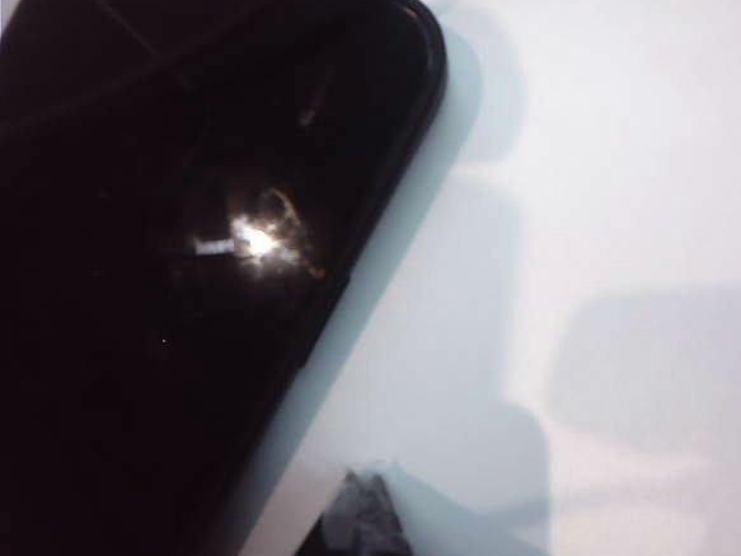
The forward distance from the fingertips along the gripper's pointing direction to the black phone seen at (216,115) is 4.4 centimeters.
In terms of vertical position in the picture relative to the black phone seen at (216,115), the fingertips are further down.
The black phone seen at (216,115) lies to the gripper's left.
